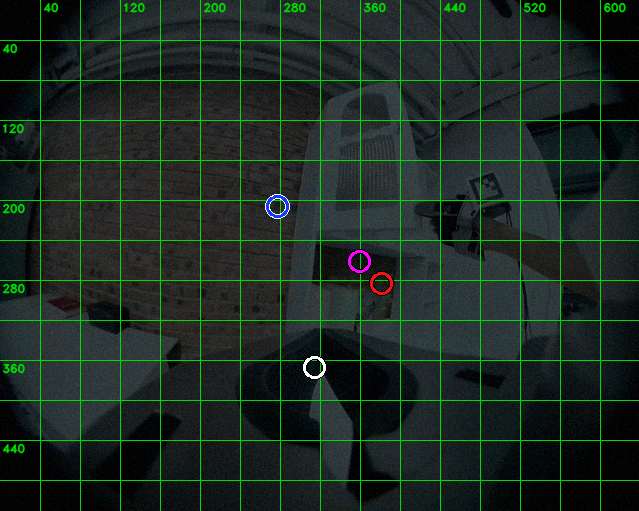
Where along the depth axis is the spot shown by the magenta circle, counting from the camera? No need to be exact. 0.93 m
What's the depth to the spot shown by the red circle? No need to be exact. 1.01 m
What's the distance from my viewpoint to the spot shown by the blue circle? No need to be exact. 0.72 m
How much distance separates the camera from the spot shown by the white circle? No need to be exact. 0.09 m
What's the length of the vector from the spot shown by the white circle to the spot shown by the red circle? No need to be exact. 1.03 m
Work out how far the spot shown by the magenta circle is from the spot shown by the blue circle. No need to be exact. 0.59 m
